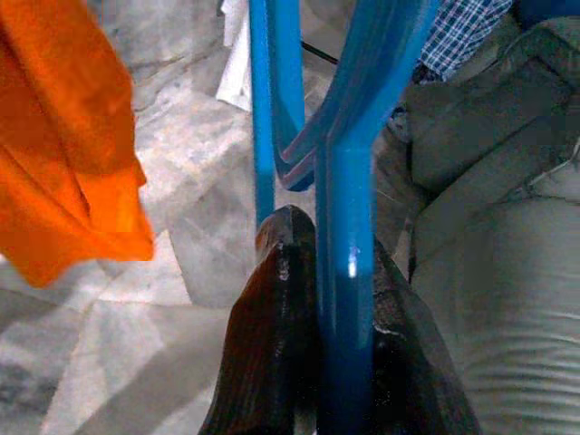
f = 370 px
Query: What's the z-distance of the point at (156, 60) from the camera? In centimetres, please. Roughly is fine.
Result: 92 centimetres.
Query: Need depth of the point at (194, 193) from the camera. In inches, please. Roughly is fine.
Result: 32 inches.
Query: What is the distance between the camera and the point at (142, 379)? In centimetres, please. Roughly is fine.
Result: 65 centimetres.
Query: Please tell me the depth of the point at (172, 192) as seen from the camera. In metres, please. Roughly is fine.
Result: 0.80 metres.
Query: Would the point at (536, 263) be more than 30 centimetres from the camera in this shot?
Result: Yes.
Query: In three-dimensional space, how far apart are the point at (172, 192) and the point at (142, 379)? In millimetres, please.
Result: 379 millimetres.
